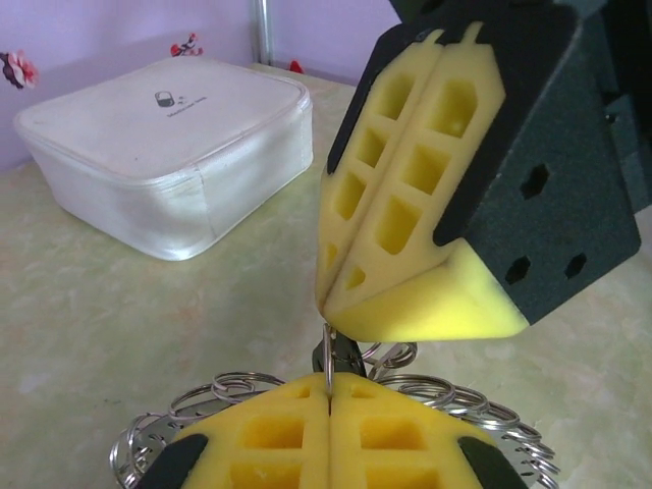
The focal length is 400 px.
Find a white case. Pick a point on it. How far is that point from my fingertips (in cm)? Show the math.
Where the fingertips would meet: at (330, 369), depth ≈ 9.5 cm
White case: at (161, 155), depth ≈ 35.0 cm
Forward = object depth - fingertip depth = 35.0 - 9.5 = 25.5 cm
Right of the fingertips ≈ -14.6 cm
Down from the fingertips ≈ -10.8 cm
Total distance = sqrt(forward^2 + right^2 + down^2) = sqrt(25.5^2 + (-14.6)^2 + (-10.8)^2) = 31.3 cm
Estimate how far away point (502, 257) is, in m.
0.069
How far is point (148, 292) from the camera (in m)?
0.354
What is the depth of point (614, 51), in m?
0.069
